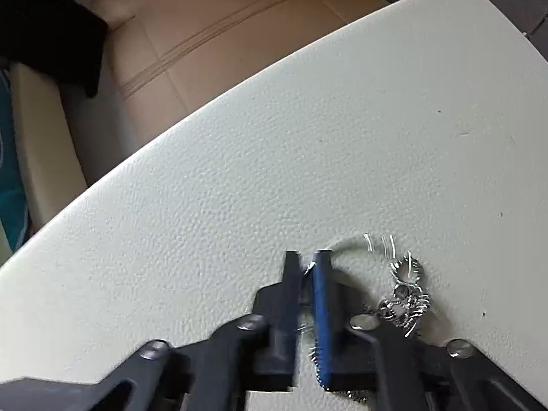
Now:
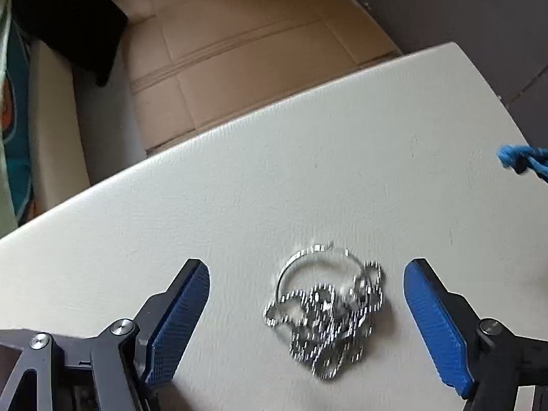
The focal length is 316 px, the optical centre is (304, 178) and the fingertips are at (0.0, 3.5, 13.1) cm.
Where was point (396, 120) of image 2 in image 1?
[413, 66]
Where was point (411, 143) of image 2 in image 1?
[434, 91]
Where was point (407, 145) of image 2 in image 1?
[431, 94]
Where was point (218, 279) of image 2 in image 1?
[237, 288]
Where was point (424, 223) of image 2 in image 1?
[466, 191]
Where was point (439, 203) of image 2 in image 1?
[480, 163]
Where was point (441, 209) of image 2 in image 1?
[484, 170]
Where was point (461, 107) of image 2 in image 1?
[483, 44]
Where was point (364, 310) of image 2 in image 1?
[410, 315]
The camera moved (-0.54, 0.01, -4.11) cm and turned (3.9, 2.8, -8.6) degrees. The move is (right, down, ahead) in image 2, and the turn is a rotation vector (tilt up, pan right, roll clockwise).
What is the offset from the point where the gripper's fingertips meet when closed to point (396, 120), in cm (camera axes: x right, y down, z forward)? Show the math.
In image 1: (413, 66)
Lens distortion: too large to triangulate
Depth ~ 19.2 cm
Right of the camera ~ 5.8 cm
Down from the camera ~ -3.7 cm
From the fingertips = (right, down, depth) - fingertips = (5.8, -3.7, 19.2) - (0.0, 3.5, 13.1) = (5.8, -7.2, 6.1) cm
Between the fingers? no
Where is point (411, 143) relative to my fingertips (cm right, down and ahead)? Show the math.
In image 1: (434, 91)
Lens distortion: too large to triangulate
Depth ~ 18.8 cm
Right of the camera ~ 6.6 cm
Down from the camera ~ -2.2 cm
From the fingertips = (right, down, depth) - fingertips = (6.6, -2.2, 18.8) - (0.0, 3.5, 13.1) = (6.6, -5.7, 5.7) cm
Between the fingers? no
